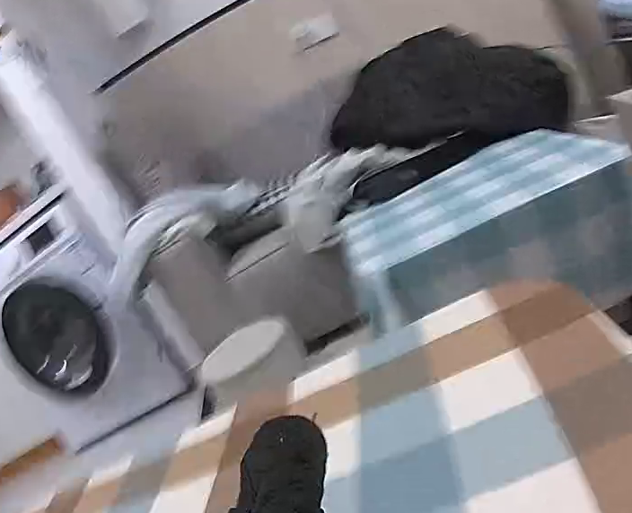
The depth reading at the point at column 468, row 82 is 1.58m.
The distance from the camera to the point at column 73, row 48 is 2.31m.
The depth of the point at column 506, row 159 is 1.31m.
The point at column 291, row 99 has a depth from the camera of 2.32m.
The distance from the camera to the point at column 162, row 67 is 2.32m.
